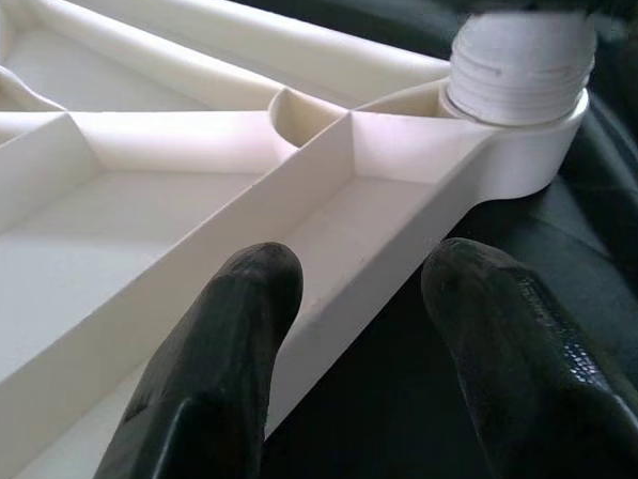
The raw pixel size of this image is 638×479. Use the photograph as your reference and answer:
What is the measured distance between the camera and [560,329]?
0.197 ft

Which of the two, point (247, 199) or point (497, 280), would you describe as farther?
point (247, 199)

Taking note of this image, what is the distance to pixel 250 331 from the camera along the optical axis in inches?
2.54

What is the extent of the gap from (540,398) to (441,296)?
3.1cm

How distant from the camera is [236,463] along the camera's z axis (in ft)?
0.192

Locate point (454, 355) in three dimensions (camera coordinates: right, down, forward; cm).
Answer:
(2.5, 2.2, 8.1)

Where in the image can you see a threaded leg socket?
(519, 76)

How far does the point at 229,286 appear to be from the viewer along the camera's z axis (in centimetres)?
7.1

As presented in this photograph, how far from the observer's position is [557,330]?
60mm

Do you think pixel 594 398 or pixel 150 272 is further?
pixel 150 272

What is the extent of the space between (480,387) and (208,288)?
0.046 metres

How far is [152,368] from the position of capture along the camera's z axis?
0.060 metres

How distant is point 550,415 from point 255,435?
40 millimetres

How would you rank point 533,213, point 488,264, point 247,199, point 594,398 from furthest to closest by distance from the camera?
point 533,213, point 247,199, point 488,264, point 594,398

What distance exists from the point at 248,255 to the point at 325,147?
0.060 meters

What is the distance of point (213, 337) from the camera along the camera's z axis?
2.38 inches

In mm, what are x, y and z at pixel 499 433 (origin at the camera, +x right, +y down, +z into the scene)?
(27, 29, 64)

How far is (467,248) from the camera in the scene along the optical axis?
0.284 ft
